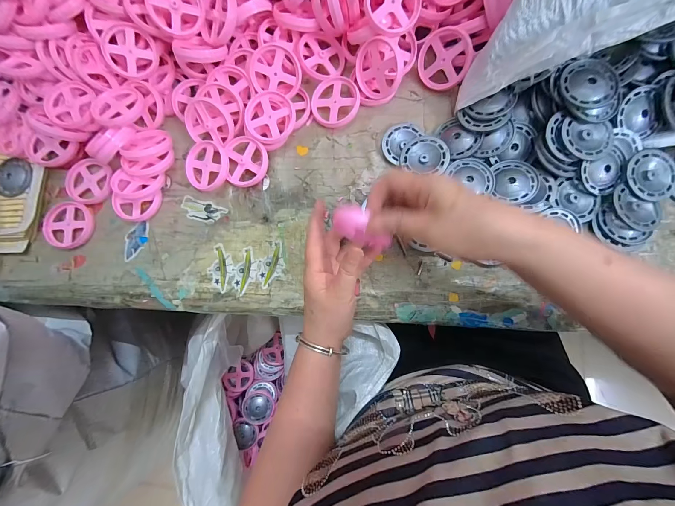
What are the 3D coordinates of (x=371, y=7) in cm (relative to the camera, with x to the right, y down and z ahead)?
(3.8, -27.7, 32.2)

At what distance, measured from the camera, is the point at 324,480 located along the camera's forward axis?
8.77 inches

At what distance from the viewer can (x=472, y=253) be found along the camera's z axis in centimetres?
21.3

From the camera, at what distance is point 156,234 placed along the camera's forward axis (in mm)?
388

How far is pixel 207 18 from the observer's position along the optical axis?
0.37 m

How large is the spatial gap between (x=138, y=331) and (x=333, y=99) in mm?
595

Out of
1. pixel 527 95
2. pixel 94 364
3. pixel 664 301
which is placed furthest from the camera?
pixel 94 364

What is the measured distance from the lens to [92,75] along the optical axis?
1.273ft

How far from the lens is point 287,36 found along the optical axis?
1.279 feet

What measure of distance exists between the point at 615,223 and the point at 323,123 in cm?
36.8

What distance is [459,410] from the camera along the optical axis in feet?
0.78

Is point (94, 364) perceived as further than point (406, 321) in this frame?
Yes

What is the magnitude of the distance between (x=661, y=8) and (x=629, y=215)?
18.7 centimetres

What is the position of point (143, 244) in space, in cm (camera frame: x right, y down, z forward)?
(-26.4, -1.2, 38.7)

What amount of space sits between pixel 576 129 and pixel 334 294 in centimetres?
32.3

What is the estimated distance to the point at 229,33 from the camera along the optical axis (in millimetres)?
358

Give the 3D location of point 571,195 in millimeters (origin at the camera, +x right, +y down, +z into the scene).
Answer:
(273, -67, 333)

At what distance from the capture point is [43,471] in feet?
1.14

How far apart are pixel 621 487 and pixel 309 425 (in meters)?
0.22

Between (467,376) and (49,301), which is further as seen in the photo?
(49,301)

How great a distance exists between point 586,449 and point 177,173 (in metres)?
0.50

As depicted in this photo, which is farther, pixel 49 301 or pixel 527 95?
pixel 49 301

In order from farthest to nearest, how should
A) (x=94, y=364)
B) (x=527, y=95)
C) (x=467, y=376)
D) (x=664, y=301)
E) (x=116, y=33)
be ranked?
(x=94, y=364), (x=116, y=33), (x=527, y=95), (x=467, y=376), (x=664, y=301)
